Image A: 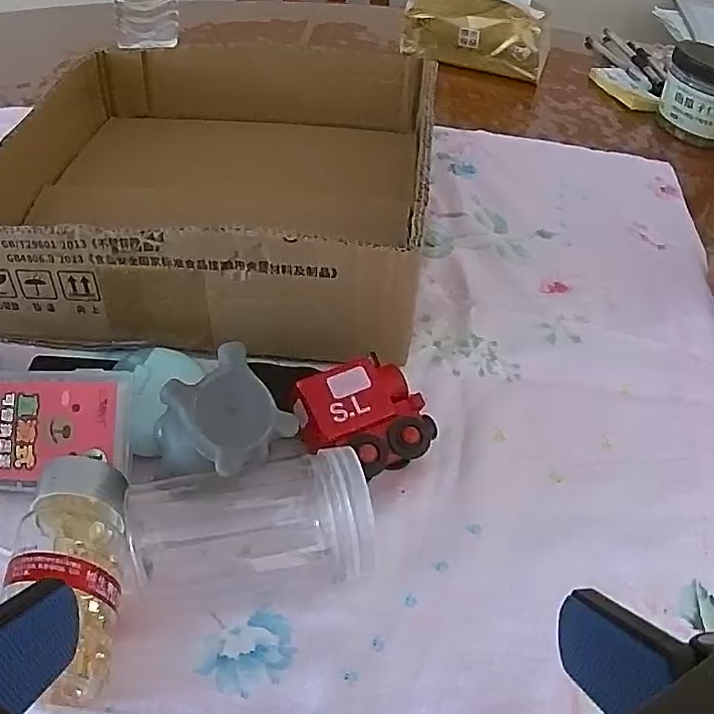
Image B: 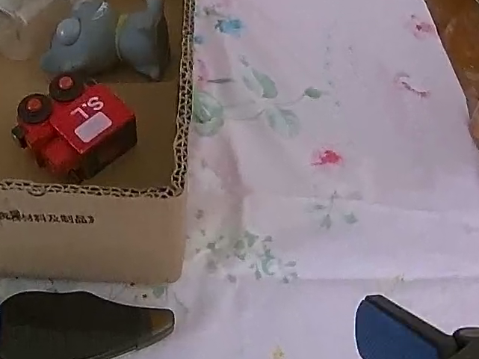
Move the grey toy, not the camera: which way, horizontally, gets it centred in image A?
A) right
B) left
A
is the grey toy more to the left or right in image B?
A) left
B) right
A
